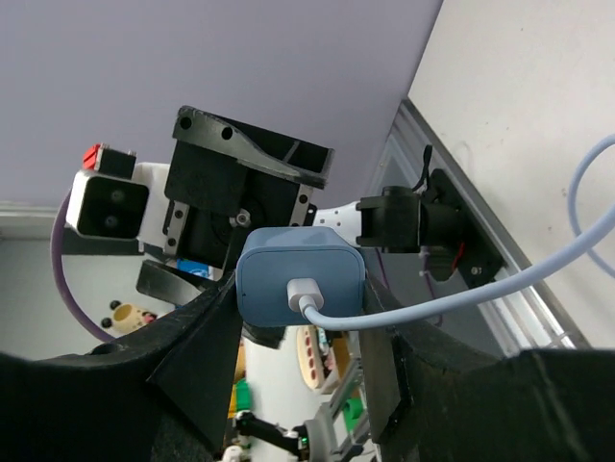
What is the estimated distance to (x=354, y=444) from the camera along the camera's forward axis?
0.877 metres

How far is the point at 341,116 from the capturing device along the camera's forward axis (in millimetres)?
725

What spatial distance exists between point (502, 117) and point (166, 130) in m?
0.546

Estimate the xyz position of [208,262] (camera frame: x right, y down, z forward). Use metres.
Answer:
(-0.073, 0.023, 0.257)

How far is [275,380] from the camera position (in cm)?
192.4

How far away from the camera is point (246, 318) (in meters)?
0.126

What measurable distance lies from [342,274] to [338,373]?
1220 millimetres

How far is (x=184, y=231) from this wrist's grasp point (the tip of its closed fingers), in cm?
13.5

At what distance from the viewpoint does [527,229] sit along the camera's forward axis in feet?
1.436

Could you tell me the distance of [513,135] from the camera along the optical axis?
45.8 centimetres

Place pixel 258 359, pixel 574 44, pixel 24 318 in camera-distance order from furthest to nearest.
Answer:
pixel 24 318 → pixel 258 359 → pixel 574 44

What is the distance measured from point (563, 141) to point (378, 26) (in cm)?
36.6

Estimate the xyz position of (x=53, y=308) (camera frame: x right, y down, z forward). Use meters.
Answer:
(-1.753, 0.531, 2.503)

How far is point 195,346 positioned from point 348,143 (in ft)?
2.370

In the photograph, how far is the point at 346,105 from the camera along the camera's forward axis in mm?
710

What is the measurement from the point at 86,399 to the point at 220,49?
2.106 feet

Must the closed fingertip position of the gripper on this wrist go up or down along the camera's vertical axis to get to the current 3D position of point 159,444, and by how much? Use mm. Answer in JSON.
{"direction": "down", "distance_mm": 22}

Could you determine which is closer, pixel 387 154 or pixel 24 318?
pixel 387 154

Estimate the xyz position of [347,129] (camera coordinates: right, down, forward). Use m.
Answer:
(0.064, -0.197, 0.747)

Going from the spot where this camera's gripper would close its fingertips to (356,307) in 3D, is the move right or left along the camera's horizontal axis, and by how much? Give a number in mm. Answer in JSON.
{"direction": "right", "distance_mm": 20}

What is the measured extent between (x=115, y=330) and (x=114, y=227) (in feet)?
8.369

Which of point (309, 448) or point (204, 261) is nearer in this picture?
point (204, 261)

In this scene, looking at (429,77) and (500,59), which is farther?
(429,77)

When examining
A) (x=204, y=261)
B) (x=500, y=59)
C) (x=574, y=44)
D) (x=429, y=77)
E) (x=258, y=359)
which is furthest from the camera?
(x=258, y=359)

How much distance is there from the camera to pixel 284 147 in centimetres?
23.5

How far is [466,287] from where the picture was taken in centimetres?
53.7

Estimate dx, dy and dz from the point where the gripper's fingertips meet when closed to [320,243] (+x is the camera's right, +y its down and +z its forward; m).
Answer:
(0.007, -0.014, -0.023)
